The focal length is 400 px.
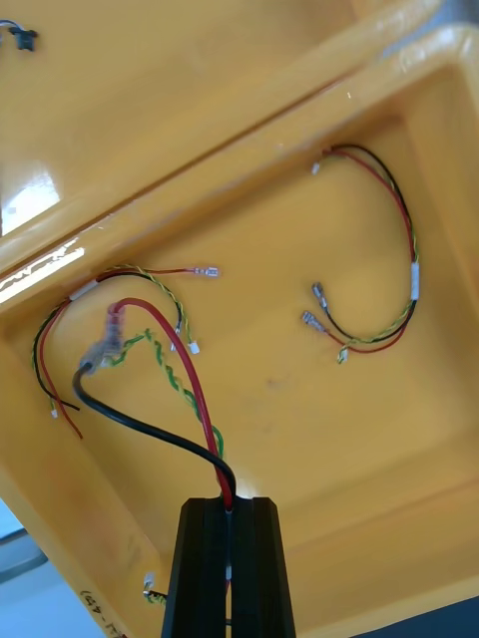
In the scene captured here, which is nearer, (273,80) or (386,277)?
(273,80)

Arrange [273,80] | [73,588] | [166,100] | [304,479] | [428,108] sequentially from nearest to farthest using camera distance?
[273,80] < [428,108] < [166,100] < [73,588] < [304,479]

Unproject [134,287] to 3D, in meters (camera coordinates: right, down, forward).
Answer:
(-0.065, -0.021, 0.267)

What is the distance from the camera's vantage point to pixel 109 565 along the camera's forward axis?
274mm

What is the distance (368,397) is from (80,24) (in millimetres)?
299

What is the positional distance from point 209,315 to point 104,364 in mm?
84

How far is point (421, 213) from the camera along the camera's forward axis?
0.25m

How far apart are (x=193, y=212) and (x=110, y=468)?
0.21 metres

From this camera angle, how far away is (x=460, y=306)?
0.26 metres

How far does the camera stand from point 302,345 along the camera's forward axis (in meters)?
0.27

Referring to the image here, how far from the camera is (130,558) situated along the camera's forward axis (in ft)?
0.97

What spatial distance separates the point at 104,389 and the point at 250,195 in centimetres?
17.1

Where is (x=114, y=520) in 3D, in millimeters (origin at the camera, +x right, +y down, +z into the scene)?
(-90, 156, 301)

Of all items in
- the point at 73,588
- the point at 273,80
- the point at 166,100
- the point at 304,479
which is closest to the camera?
the point at 273,80

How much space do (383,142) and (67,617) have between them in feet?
1.53

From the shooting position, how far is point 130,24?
22.6 cm

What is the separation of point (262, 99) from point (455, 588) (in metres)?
0.31

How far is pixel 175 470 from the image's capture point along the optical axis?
11.95 inches

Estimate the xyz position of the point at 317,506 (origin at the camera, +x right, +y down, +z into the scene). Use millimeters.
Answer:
(68, 148, 307)

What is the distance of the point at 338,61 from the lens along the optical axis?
0.17 metres

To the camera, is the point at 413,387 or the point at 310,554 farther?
the point at 310,554

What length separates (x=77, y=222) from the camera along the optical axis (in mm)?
196

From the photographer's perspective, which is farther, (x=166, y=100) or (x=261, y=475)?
(x=261, y=475)
